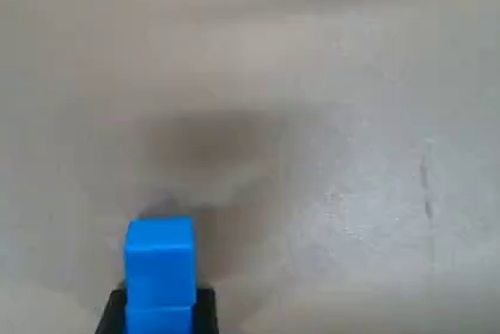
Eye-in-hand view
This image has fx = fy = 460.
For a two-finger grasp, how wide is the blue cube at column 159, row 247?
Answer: about 0.019 m
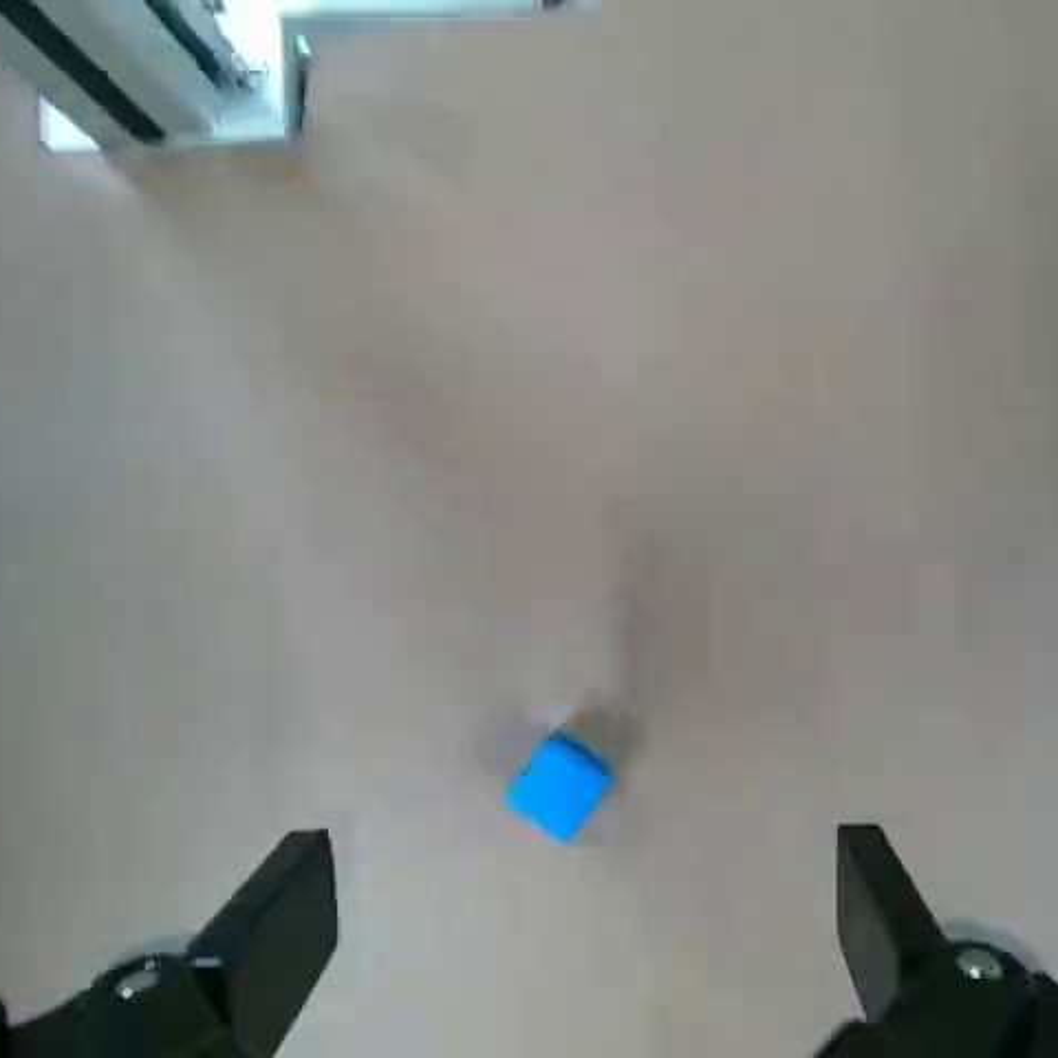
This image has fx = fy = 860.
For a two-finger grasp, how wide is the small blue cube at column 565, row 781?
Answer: about 0.021 m
